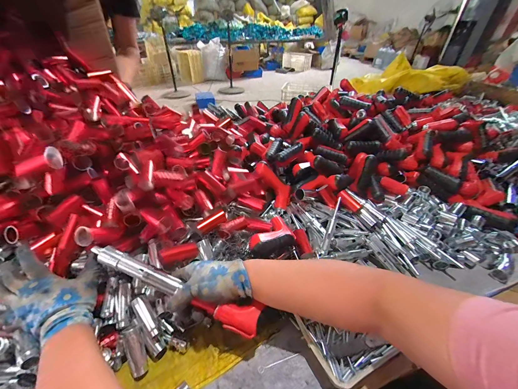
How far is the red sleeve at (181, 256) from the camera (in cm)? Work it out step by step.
Edge pixels: (160, 260), (197, 246)
Physical span: about 6.8 cm
Apparent span = sqrt((197 - 160)^2 + (260 - 246)^2) = 40 px
Focal length: about 230 px
Depth = focal length * physical span / apparent span = 230 * 6.8 / 40 = 39.1 cm
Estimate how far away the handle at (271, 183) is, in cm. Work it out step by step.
Edge pixels: (259, 162), (286, 209)
Physical span: about 14.0 cm
Apparent span = sqrt((286 - 259)^2 + (209 - 162)^2) = 54 px
Depth = focal length * physical span / apparent span = 230 * 14.0 / 54 = 59.6 cm
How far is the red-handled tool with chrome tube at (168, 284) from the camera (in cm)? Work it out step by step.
Edge pixels: (94, 246), (264, 326)
Physical span: about 29.7 cm
Apparent span = sqrt((264 - 94)^2 + (326 - 246)^2) = 188 px
Depth = focal length * physical span / apparent span = 230 * 29.7 / 188 = 36.3 cm
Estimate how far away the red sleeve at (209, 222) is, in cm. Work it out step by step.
Edge pixels: (198, 231), (225, 213)
Physical span: about 6.7 cm
Apparent span = sqrt((225 - 198)^2 + (231 - 213)^2) = 32 px
Depth = focal length * physical span / apparent span = 230 * 6.7 / 32 = 48.2 cm
